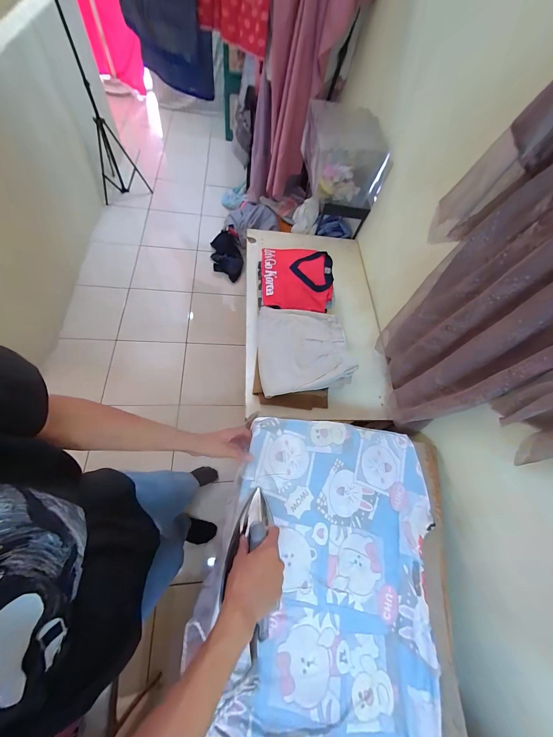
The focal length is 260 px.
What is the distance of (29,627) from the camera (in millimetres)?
243

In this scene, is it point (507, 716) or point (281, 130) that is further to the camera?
point (281, 130)

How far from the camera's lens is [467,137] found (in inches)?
33.76

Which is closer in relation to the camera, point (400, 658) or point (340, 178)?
point (400, 658)

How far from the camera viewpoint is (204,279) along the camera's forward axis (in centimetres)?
204.4

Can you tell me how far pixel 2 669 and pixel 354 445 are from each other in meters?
0.600

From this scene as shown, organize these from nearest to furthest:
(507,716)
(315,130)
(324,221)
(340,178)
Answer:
1. (507,716)
2. (315,130)
3. (340,178)
4. (324,221)

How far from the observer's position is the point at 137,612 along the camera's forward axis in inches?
17.68

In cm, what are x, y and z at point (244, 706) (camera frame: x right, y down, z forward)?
(-5.3, 55.3, 42.5)

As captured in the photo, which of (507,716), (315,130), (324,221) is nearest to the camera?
(507,716)

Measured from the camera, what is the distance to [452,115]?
87.4cm

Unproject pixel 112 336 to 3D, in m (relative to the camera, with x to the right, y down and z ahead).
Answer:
(-1.036, -0.205, 1.645)

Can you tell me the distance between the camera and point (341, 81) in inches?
47.01

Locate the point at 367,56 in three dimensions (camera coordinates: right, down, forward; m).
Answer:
(0.404, -1.382, 1.152)

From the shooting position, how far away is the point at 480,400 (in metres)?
0.517

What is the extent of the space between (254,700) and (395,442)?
550mm

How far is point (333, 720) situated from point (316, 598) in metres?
0.160

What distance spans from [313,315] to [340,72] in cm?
120.7

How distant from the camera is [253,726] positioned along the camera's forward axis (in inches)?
16.42

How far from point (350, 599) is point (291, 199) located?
2208 millimetres

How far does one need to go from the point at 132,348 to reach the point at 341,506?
1.544 m

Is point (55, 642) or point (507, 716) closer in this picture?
point (55, 642)

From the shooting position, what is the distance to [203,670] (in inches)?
12.21
